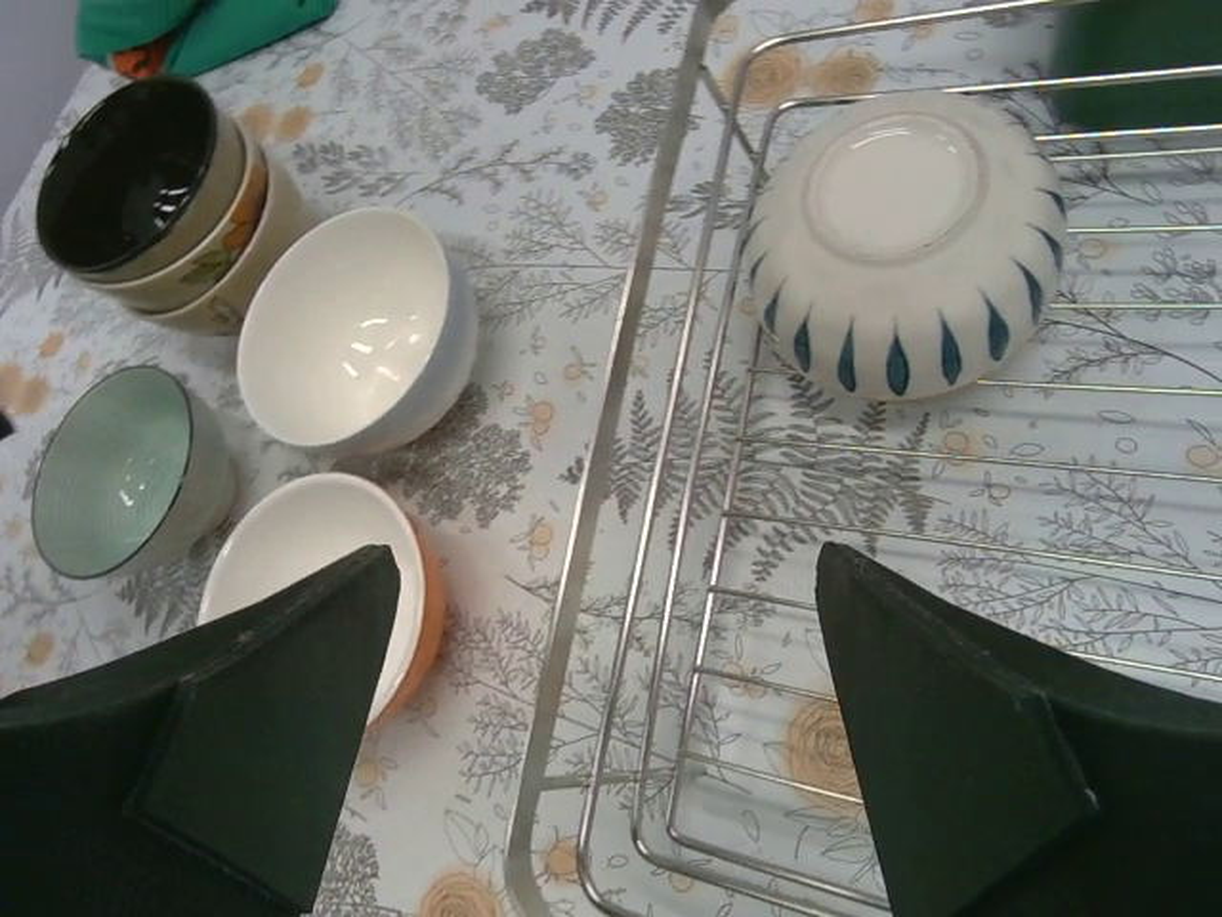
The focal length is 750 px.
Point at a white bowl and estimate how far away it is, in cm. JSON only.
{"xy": [358, 333], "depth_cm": 38.8}
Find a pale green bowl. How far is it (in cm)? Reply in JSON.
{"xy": [138, 482], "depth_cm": 42.3}
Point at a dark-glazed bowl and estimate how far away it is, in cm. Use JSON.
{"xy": [142, 180], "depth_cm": 40.0}
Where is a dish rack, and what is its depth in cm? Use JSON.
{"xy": [1041, 495], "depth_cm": 27.1}
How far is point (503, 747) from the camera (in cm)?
31.8
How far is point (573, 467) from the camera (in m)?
0.345
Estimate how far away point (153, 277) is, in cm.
35.6
